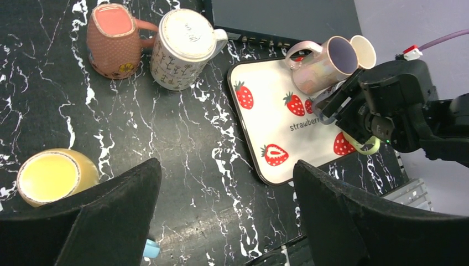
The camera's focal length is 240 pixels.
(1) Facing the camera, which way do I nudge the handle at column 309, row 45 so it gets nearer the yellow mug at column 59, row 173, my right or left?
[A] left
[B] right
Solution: [B]
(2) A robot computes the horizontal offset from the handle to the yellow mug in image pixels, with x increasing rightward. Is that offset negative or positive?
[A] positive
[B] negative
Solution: [B]
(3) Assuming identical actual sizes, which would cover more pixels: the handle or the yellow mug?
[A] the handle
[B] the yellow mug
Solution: [B]
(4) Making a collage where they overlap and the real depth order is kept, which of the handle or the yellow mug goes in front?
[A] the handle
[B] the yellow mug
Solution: [B]
